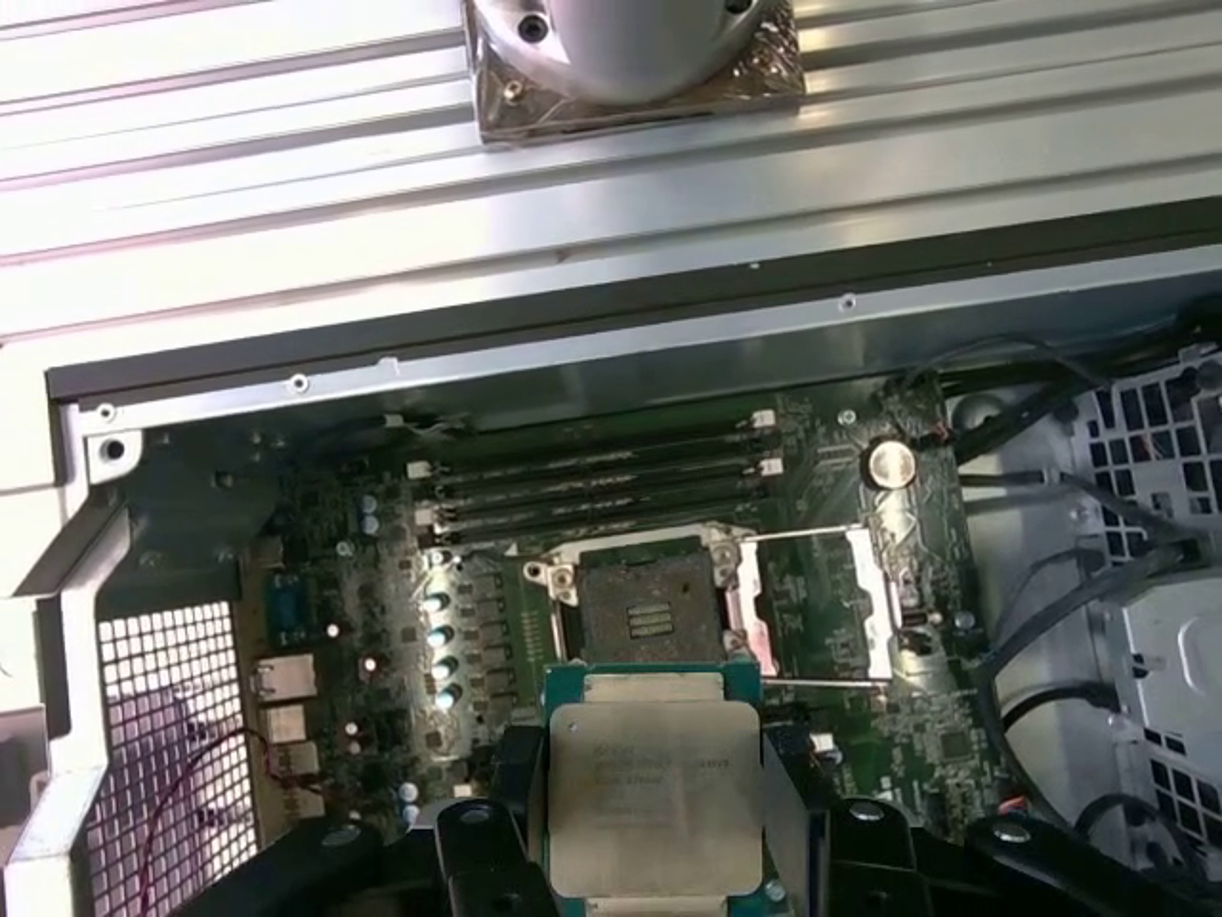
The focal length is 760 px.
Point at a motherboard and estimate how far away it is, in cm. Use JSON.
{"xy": [344, 633], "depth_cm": 33.0}
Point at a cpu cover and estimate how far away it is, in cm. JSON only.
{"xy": [820, 600], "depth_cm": 32.8}
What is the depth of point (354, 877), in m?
0.10
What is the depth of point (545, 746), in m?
0.15
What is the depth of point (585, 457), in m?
0.33
